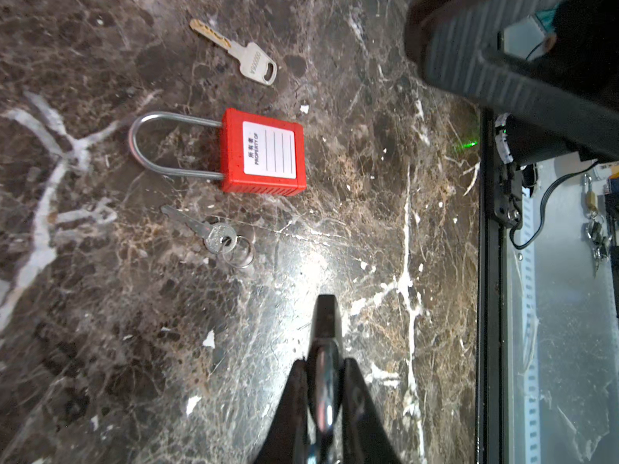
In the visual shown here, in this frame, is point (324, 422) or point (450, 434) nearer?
point (324, 422)

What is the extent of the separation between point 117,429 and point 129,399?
0.011 metres

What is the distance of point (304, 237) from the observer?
0.174 m

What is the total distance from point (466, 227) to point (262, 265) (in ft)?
0.743

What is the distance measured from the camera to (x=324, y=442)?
0.069 metres

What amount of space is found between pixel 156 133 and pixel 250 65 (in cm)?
7.1

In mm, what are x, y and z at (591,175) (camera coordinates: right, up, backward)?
(580, 108, -498)

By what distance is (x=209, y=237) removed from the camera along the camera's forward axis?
5.72 inches

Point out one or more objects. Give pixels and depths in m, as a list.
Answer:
- small silver key (202, 229): 0.144 m
- larger key (242, 56): 0.162 m
- red padlock (262, 153): 0.143 m

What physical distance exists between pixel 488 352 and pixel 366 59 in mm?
296

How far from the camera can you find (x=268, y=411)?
152mm

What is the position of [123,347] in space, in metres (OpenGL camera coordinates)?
(-0.083, -0.048, -0.124)

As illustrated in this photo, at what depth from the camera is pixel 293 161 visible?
0.498 ft

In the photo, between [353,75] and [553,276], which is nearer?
[353,75]

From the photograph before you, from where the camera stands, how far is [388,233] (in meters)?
0.212

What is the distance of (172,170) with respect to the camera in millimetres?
129

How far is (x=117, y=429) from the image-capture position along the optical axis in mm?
121

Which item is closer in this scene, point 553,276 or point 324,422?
point 324,422
